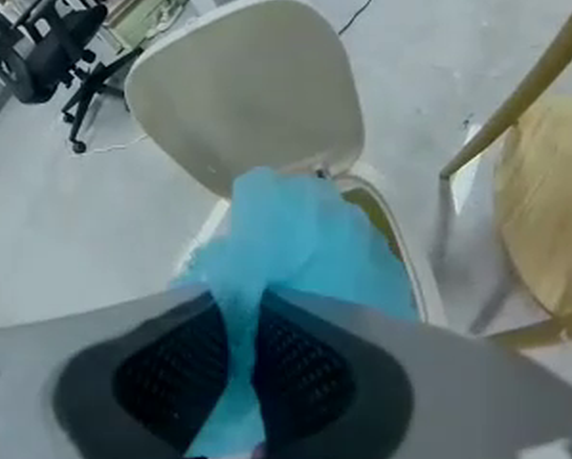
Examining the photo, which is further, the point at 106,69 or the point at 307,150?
the point at 106,69

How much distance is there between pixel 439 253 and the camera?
0.65 metres

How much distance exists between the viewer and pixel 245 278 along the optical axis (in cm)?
11.6

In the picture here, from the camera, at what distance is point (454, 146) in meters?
0.69

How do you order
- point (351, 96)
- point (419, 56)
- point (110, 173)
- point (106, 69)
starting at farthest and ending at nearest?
point (106, 69) → point (110, 173) → point (419, 56) → point (351, 96)

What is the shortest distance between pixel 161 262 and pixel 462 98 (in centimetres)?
102.9

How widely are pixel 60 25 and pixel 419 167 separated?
1.37 m

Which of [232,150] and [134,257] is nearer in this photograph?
[232,150]

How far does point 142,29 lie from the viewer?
134.4cm

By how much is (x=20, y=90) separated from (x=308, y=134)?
1.35 metres

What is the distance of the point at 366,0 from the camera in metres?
0.92

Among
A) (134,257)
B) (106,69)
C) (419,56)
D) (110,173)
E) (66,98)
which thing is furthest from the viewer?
(66,98)

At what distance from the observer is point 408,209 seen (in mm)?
696

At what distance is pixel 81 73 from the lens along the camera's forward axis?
1070 mm

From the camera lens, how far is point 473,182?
2.159 ft

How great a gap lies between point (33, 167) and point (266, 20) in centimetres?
200.6

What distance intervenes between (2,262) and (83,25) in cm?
136.5

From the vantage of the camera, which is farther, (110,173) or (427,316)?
(110,173)

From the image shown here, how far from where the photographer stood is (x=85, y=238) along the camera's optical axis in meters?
1.04

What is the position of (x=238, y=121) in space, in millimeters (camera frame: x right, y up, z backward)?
(-41, 95, -241)

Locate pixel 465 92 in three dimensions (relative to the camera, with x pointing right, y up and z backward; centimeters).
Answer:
(52.8, 35.2, -71.0)

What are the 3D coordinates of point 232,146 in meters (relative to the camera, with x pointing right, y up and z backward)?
(-0.052, 0.081, -0.275)

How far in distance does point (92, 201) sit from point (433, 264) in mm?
1249
